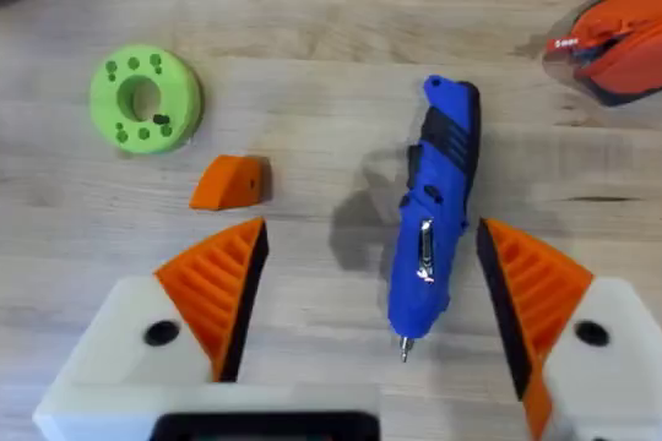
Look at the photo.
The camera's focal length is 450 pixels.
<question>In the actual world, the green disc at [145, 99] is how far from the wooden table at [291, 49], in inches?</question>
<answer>5 in</answer>
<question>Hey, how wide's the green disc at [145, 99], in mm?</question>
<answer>92 mm</answer>
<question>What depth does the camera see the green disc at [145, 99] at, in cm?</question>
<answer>38 cm</answer>
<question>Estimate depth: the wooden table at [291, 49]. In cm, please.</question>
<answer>38 cm</answer>
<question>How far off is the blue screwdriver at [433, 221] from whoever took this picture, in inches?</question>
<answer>13 in</answer>
